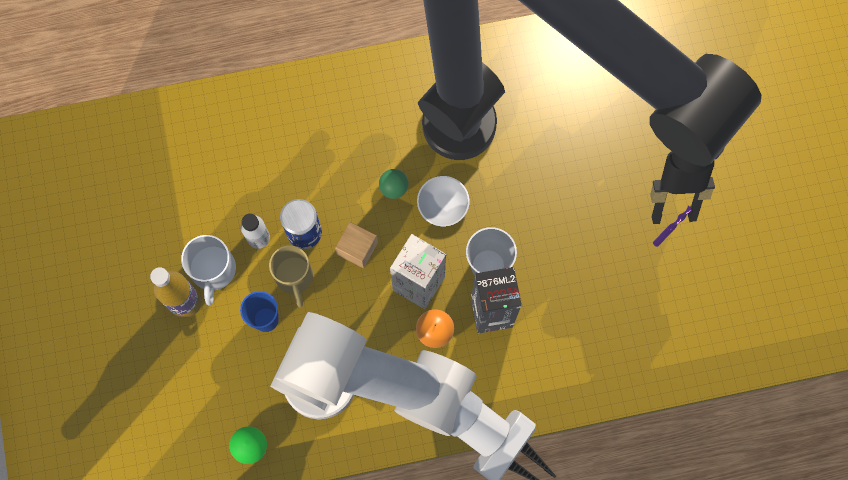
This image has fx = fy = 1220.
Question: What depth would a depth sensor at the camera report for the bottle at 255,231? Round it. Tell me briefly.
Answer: 2.2m, roughly.

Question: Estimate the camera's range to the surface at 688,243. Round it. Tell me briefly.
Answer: Close to 2.3m.

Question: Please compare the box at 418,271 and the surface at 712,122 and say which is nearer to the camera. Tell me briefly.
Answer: The surface at 712,122.

